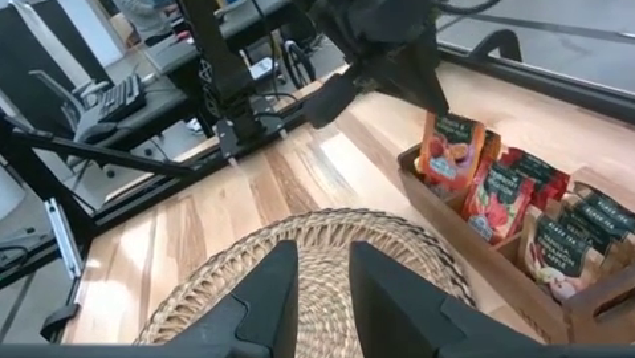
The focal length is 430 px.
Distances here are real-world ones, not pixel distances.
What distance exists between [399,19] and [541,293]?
225 millimetres

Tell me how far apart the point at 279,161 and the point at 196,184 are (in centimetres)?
17.0

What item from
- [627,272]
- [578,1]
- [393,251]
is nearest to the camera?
[627,272]

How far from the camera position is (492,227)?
369 millimetres

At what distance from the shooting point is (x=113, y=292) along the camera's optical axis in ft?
1.959

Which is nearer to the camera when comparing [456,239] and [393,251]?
[456,239]

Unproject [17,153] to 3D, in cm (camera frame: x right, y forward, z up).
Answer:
(-49.6, 67.0, 4.3)

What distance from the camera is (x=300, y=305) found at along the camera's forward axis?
1.420ft

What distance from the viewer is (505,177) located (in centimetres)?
37.0

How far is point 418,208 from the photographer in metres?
0.485

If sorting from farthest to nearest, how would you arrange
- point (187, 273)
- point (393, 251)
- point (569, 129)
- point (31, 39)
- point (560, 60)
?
1. point (31, 39)
2. point (560, 60)
3. point (187, 273)
4. point (569, 129)
5. point (393, 251)

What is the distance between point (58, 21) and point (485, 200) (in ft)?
14.047

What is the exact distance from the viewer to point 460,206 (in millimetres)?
411

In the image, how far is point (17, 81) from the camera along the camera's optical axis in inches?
129.16

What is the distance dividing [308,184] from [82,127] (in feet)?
2.909

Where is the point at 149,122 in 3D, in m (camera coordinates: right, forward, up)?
(-0.431, 1.069, 0.144)

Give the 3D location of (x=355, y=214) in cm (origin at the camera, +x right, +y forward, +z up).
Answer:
(4.4, 51.7, -4.2)

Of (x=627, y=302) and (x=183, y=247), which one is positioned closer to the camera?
(x=627, y=302)

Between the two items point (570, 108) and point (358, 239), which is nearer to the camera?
point (358, 239)

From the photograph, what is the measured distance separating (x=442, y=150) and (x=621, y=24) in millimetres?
2451

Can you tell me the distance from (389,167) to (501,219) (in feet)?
0.735

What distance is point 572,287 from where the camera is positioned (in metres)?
0.283

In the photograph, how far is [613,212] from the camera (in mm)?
283
